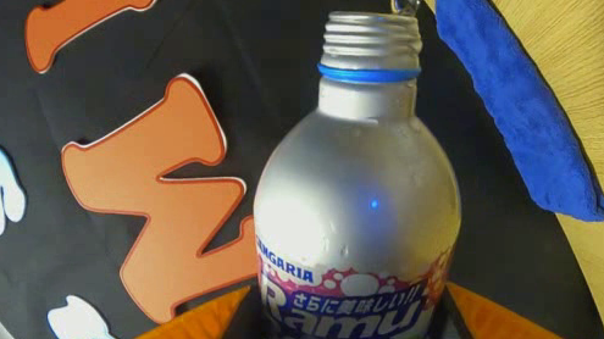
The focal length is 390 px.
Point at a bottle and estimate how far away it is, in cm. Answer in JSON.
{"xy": [358, 185], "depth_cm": 8.9}
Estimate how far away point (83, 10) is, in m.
0.56
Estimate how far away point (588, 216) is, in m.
0.32
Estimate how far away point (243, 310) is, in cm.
11.8
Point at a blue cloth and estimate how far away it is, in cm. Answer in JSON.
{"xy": [471, 27], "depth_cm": 38.0}
